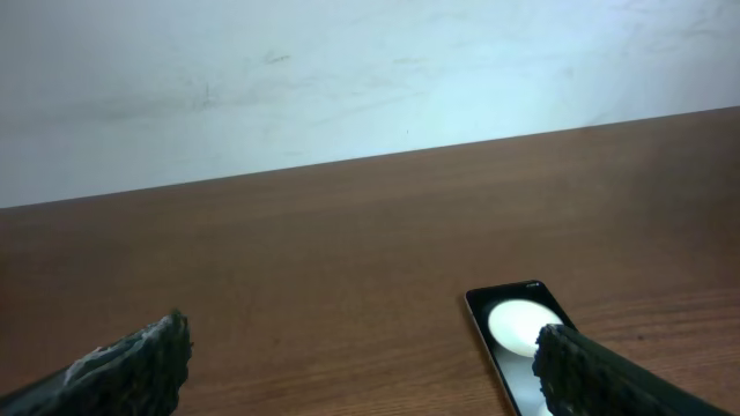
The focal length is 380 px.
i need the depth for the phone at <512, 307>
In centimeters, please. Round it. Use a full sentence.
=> Relative to the camera, the phone at <512, 307> sits at a depth of 30 centimetres.
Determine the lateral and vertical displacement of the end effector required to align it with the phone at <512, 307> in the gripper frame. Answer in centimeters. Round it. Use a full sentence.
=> The sideways and vertical offset from the gripper's axis to the phone at <512, 307> is 12 centimetres right and 13 centimetres down.
